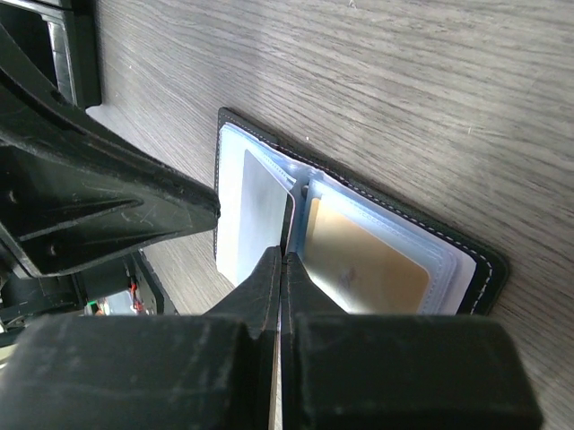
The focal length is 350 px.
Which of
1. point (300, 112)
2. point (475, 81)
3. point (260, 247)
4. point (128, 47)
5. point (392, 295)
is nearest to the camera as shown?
point (475, 81)

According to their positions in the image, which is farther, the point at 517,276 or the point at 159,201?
the point at 159,201

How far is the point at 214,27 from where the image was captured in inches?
7.25

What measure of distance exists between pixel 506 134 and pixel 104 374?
0.097 m

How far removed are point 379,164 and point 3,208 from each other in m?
0.139

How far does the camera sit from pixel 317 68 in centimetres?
13.3

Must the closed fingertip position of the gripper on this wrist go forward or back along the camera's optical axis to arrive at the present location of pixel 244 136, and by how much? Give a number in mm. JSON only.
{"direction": "forward", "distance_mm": 23}

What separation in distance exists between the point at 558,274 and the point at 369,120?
0.229 feet

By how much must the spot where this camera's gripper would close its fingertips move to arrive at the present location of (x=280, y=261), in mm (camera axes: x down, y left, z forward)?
(-1, 0, -23)

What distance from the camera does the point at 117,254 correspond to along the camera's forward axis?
161 millimetres

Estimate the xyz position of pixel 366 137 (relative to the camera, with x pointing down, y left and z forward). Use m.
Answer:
(-0.027, -0.027, 0.122)

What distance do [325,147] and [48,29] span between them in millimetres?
380

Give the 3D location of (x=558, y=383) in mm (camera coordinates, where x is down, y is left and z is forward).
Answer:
(44, -70, 91)

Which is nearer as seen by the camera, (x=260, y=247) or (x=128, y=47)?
(x=260, y=247)

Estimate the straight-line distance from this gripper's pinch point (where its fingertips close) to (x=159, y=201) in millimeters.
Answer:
59

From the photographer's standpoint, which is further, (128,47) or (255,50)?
(128,47)

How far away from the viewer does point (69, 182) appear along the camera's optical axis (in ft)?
0.457

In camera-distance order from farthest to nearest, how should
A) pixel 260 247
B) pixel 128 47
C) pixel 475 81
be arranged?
pixel 128 47 → pixel 260 247 → pixel 475 81

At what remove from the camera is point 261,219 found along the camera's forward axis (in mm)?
171

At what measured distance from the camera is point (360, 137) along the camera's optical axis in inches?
4.89

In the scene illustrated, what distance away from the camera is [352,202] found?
125mm

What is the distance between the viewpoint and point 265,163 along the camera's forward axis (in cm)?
16.0

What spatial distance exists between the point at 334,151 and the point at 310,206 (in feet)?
0.077

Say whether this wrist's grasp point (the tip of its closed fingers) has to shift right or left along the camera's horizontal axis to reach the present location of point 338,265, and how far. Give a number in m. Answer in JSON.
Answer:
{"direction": "right", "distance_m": 0.022}

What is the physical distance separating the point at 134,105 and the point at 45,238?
212 mm

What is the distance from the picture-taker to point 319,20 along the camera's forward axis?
0.416 ft

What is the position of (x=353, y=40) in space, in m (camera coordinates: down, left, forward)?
(-0.058, -0.022, 0.117)
